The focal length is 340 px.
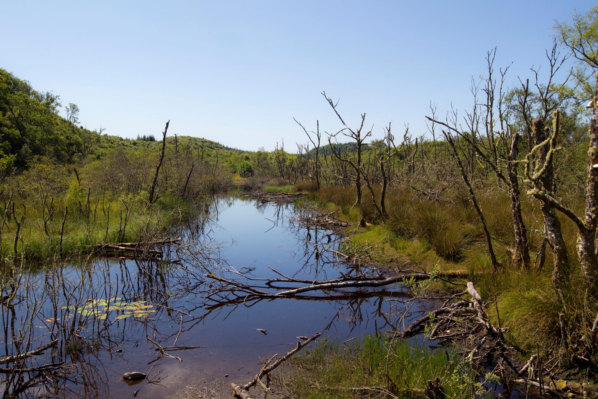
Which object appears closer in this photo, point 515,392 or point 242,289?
point 515,392

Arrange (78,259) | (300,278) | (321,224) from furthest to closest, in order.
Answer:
(321,224) > (300,278) > (78,259)

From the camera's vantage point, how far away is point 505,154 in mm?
5984

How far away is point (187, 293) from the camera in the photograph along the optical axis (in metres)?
7.41

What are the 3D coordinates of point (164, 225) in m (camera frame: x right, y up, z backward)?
(-5.02, -0.98, -12.55)

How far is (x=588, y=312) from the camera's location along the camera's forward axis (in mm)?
3629

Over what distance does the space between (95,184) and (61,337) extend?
46.8ft

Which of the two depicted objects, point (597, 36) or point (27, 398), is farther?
point (597, 36)

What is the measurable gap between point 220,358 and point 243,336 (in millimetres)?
701

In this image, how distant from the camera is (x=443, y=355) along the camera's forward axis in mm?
4148

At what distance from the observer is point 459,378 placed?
3.08 m

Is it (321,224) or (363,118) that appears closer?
(363,118)

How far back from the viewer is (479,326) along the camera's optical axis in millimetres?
4559

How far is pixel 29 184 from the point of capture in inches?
537

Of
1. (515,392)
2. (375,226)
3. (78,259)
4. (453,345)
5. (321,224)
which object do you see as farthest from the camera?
(321,224)

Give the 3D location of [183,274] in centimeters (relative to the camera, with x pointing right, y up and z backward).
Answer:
(-295, -193, -862)

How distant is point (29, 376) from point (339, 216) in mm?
12205

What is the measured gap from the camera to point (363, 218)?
12812 mm

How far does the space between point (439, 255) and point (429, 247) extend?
1.89 feet

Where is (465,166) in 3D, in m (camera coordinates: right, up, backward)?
(7.93, 1.56, -16.00)

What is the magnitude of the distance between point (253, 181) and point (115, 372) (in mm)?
36363

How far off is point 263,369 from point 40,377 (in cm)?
288

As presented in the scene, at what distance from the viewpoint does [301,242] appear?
1269 cm
